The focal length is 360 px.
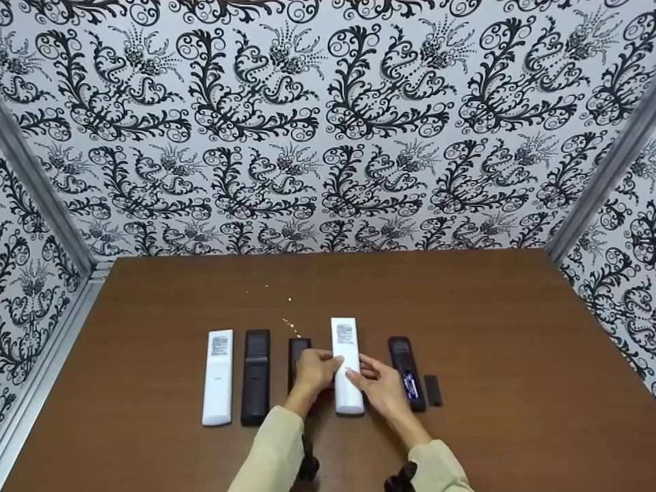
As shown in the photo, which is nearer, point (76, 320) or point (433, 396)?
point (433, 396)

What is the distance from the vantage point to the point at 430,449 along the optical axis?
0.513 meters

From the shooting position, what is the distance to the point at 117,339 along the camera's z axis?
0.711m

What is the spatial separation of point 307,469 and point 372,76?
0.617 meters

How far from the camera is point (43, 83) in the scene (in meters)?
0.576

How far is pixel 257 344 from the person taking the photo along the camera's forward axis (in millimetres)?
705

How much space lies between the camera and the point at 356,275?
87.5cm

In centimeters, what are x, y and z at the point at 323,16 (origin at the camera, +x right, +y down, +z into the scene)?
(-0.7, -33.9, 52.8)

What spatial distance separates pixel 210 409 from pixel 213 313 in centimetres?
22.3

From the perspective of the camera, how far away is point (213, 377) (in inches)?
25.19

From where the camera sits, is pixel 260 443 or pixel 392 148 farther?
pixel 392 148

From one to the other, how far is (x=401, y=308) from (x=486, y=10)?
1.847ft

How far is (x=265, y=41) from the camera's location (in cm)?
54.3

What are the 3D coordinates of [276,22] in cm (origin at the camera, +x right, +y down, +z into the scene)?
(-7.7, -33.4, 52.6)

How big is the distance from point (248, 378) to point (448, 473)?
0.353 metres

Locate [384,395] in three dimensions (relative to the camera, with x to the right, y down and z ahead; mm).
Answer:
(91, 242, 593)

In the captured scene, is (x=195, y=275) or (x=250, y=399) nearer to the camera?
(x=250, y=399)

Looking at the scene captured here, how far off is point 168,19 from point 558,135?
0.734 meters

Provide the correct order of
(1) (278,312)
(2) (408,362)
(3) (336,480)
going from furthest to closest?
1. (1) (278,312)
2. (2) (408,362)
3. (3) (336,480)

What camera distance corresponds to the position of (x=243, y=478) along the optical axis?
0.431 meters

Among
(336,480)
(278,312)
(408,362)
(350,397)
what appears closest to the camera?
(336,480)

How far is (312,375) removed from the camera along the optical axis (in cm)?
56.5

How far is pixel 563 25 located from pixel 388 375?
24.52 inches
